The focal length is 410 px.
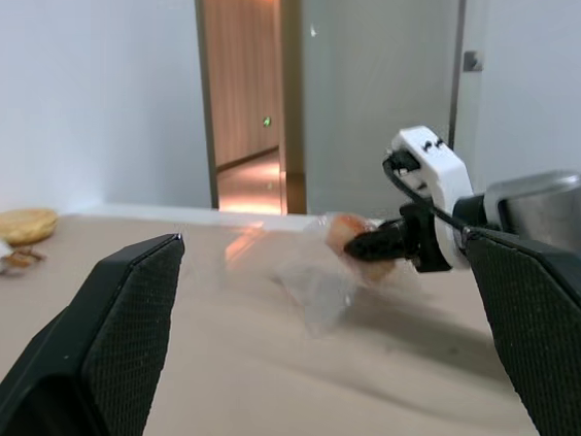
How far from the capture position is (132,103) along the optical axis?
0.871 metres

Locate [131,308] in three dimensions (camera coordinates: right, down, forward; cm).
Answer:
(-2.8, 1.6, 7.0)

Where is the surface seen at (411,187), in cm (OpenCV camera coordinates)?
(9.2, -2.4, 31.2)

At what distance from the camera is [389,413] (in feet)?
0.807

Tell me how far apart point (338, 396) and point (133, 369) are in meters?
0.221

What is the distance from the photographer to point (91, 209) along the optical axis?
2.620 ft

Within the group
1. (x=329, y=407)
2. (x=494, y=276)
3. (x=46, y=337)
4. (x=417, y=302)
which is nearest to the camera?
(x=46, y=337)

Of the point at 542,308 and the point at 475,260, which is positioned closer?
the point at 542,308

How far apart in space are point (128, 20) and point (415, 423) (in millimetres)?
910

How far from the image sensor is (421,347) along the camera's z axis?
1.015ft

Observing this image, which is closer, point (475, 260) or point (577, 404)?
point (577, 404)

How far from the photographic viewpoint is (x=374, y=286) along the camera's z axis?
0.409 m

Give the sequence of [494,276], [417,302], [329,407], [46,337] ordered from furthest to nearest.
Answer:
1. [417,302]
2. [329,407]
3. [494,276]
4. [46,337]

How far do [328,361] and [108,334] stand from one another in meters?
0.259

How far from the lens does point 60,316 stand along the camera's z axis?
0.209ft

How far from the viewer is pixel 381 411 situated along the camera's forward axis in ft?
0.814

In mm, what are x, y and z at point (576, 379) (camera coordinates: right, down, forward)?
(45, 25, 62)

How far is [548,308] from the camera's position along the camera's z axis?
0.227 feet

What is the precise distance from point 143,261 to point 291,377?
0.759 ft

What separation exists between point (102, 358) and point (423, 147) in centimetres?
28.6

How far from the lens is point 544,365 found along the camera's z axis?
7.0 centimetres

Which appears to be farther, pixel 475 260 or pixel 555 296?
pixel 475 260
